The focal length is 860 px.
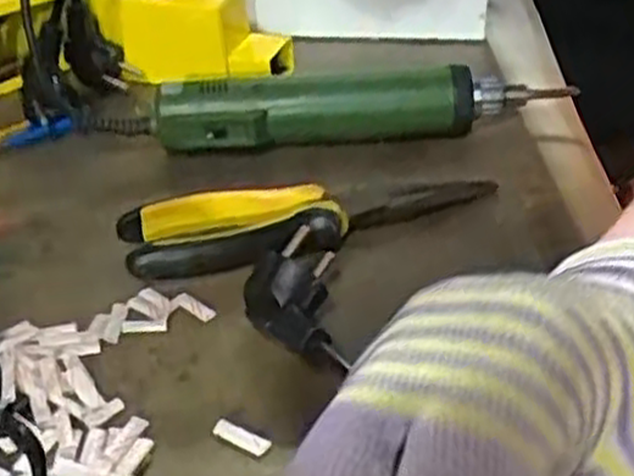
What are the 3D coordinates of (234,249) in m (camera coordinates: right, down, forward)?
(-0.039, 0.005, 0.405)

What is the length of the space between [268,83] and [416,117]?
9.0cm

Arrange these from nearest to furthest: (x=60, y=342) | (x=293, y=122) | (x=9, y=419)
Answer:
(x=9, y=419)
(x=60, y=342)
(x=293, y=122)

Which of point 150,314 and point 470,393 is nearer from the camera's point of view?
point 470,393

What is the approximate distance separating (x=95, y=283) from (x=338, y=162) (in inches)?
6.44

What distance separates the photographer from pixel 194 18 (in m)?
0.57

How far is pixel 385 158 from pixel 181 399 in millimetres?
214

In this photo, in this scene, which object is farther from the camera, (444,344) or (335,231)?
(335,231)

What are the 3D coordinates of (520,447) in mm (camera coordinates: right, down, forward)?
(36, 38, 153)

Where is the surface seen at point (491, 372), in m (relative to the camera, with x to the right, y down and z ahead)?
(0.033, 0.025, 0.161)

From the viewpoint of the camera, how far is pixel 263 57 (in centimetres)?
55.1

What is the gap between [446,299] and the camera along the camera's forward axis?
0.19m

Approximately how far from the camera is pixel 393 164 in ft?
1.64

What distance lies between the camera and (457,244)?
43.9cm

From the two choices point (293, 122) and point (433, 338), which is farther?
point (293, 122)

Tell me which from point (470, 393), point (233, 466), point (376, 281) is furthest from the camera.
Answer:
point (376, 281)

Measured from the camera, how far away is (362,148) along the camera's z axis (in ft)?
1.67

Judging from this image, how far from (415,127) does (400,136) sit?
0.01 m

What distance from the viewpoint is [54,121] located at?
519 millimetres

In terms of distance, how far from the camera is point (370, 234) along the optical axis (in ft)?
1.43

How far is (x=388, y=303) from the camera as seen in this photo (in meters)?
0.42

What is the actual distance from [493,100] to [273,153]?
0.443 ft

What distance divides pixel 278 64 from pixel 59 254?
0.22 metres
